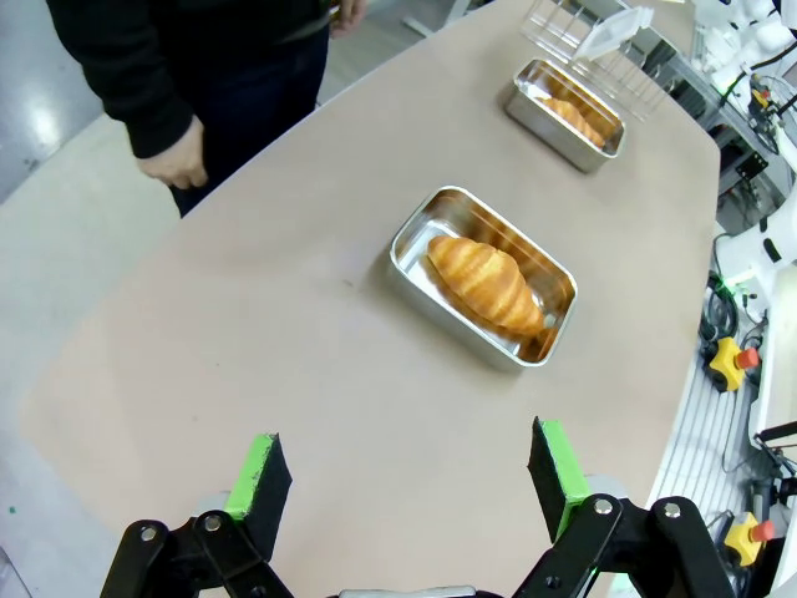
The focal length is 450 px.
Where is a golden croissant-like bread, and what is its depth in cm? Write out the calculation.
Position in the image: (482, 274)
Endpoints: (454, 238), (526, 336)
Size in the image = √((526 - 454)² + (336 - 238)²) = 122 px
Real size ≈ 12.4 cm
Distance from the camera = focal length · real size / size in the image = 450 · 12.4 / 122 = 45.7 cm
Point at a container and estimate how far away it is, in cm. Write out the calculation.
Position in the image: (452, 212)
Endpoints: (447, 329), (521, 233)
Size in the image = √((521 - 447)² + (329 - 233)²) = 121 px
Real size ≈ 12.6 cm
Distance from the camera = focal length · real size / size in the image = 450 · 12.6 / 121 = 46.9 cm
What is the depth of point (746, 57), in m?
1.202
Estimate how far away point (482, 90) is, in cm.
61.0
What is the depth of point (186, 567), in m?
0.086
